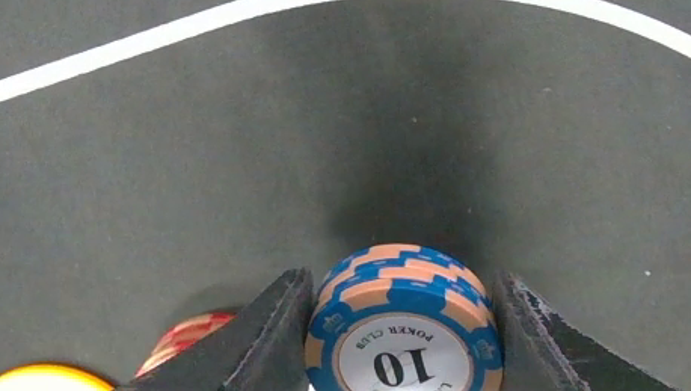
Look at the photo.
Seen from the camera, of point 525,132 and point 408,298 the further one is point 525,132.
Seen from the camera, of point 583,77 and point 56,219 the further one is point 56,219.
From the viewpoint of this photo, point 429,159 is 15.7 centimeters away.
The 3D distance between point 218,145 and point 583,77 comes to 8.7 centimeters.
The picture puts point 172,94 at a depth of 15.6 centimeters.
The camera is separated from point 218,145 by 16.0 centimeters.
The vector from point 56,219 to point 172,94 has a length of 4.5 centimeters.
